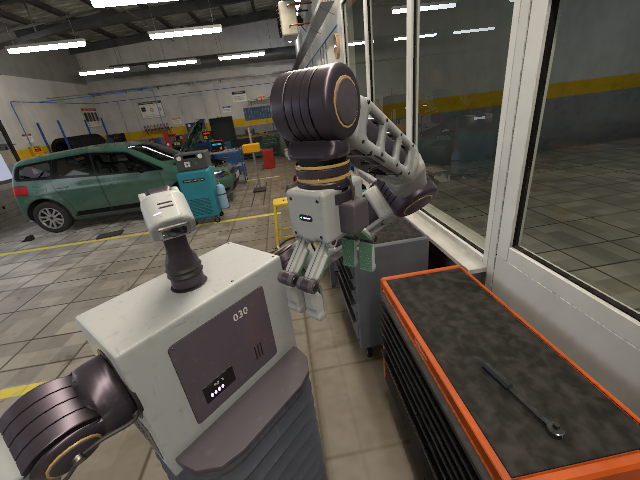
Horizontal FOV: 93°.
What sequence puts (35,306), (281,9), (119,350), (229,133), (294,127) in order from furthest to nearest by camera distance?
(229,133) > (281,9) > (35,306) > (119,350) > (294,127)

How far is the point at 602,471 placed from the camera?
0.741m

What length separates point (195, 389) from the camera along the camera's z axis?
1.798 feet

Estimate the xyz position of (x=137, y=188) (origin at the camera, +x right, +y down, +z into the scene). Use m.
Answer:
(-3.477, -0.981, 5.788)

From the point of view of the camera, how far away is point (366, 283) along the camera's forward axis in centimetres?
190.7

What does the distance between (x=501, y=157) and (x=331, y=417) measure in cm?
169.2

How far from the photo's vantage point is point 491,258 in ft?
5.083

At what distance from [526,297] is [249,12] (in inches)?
491.15

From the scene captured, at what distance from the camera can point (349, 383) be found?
6.701 feet

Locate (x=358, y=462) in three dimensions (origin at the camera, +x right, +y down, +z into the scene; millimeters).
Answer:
(202, 1167, 1593)

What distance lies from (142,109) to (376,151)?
13.321 m

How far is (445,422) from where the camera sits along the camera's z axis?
1.007 m

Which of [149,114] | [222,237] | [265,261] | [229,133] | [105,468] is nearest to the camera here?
[265,261]

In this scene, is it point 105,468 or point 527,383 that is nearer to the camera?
point 527,383

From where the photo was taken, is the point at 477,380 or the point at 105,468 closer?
the point at 477,380

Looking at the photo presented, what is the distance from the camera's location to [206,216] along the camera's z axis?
530.3cm

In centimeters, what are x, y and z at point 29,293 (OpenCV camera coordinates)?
(-359.5, 66.2, 375.9)

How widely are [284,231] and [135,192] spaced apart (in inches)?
129.38

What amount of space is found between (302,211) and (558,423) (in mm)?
1022

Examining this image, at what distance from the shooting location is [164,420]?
511 millimetres

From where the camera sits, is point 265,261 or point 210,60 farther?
point 210,60

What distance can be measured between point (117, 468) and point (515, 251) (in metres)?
2.389

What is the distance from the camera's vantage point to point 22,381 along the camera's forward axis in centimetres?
240.3
